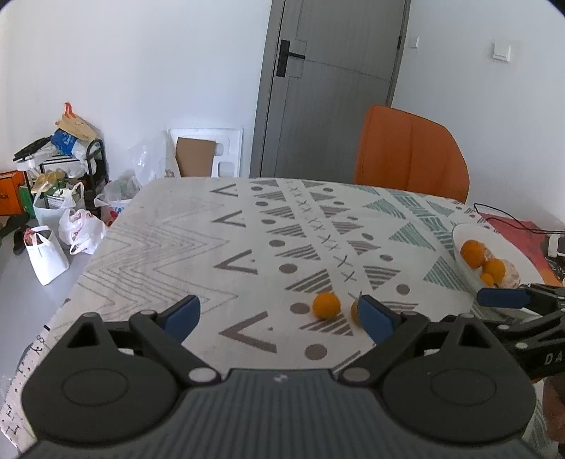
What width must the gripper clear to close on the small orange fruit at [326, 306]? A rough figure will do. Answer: ~25mm.
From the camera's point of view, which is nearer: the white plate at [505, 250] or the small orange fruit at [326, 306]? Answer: The small orange fruit.
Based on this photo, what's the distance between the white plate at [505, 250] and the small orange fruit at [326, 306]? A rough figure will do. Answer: ~375mm.
